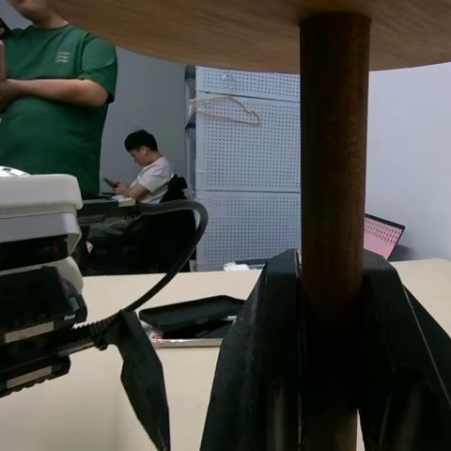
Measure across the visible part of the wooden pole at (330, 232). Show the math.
Actual size ≈ 1.1 cm
Opposite edges: (303, 232), (363, 232)
Size in pixels = 363 − 303 = 60 px
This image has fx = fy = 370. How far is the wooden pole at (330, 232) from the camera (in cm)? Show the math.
Depth = focal length × actual size / size in pixels = 370 × 1.1 / 60 = 6.8 cm
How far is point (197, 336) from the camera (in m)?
0.45
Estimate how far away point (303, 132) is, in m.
0.07
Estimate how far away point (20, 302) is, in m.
0.15
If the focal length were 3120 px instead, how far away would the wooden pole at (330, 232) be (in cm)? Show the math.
Depth = focal length × actual size / size in pixels = 3120 × 1.1 / 60 = 57.2 cm
